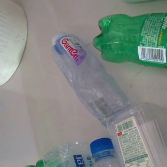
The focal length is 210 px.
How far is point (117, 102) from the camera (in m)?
0.252
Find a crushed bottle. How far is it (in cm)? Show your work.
Pixel: (88, 82)
Edge pixels: (72, 87), (101, 64)
Size in pixels = sqrt((101 - 72)**2 + (87 - 64)**2) = 37 px
Actual size ~ 5.2 cm
Depth = focal length * actual size / size in pixels = 210 * 5.2 / 37 = 29.5 cm
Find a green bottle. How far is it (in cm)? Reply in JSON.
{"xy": [162, 40], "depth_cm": 21.0}
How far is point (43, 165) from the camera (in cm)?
31.1
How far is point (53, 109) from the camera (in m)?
0.387
